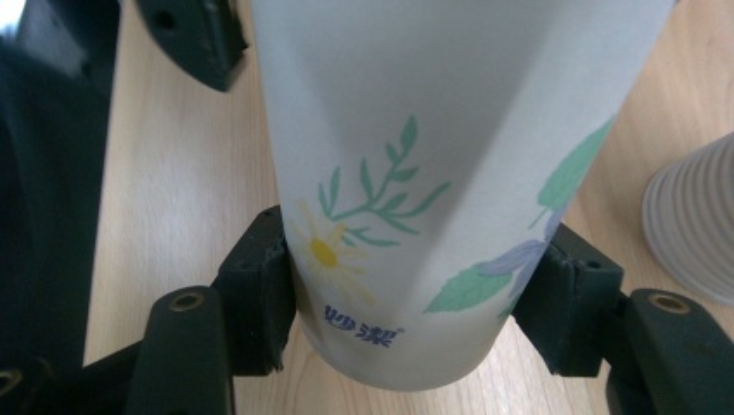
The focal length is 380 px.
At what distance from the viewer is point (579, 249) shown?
0.075m

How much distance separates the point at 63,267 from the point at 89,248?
0.65 inches

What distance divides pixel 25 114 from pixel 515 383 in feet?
1.025

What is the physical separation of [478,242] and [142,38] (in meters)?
0.238

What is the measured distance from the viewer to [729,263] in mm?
142

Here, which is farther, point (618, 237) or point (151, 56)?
point (151, 56)

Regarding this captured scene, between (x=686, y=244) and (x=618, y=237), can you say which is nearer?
(x=686, y=244)

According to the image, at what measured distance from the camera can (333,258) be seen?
6.1 centimetres

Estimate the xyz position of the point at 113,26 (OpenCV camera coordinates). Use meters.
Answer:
(-0.264, -0.189, 0.390)

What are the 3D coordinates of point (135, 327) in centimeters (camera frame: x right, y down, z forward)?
(-10.2, 5.3, 16.5)

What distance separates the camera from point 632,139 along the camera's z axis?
19.4cm

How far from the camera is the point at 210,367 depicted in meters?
0.049

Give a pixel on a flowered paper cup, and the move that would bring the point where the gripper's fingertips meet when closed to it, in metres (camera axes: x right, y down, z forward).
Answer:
[433, 156], offset (-0.001, -0.012, -0.069)

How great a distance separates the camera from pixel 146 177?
186 millimetres

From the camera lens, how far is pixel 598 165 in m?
0.190

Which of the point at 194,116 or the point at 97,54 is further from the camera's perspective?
the point at 97,54

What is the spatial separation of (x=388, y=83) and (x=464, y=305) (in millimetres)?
40

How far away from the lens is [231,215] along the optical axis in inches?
7.08
